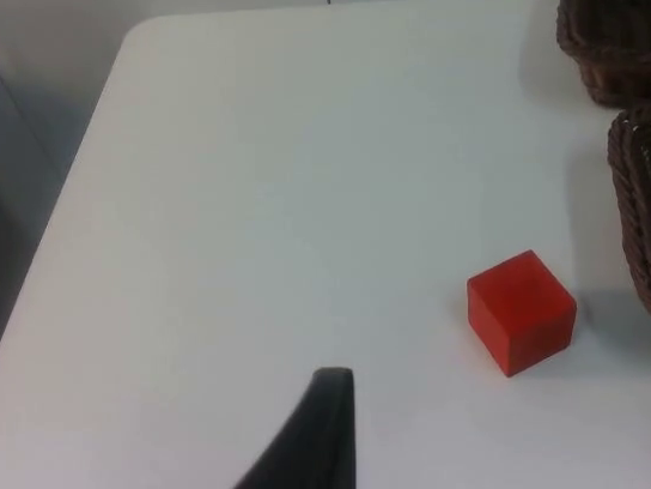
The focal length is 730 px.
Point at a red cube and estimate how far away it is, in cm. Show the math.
Location: (522, 312)
Endpoints: (499, 265), (545, 358)
Size in the image = √((545 − 499)² + (358 − 265)²) = 104 px
Actual size ≈ 6.5 cm
Depth = focal length × actual size / size in the image = 730 × 6.5 / 104 = 45.6 cm
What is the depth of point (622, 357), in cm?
47.1
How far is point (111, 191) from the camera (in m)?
0.615
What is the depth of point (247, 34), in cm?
75.0
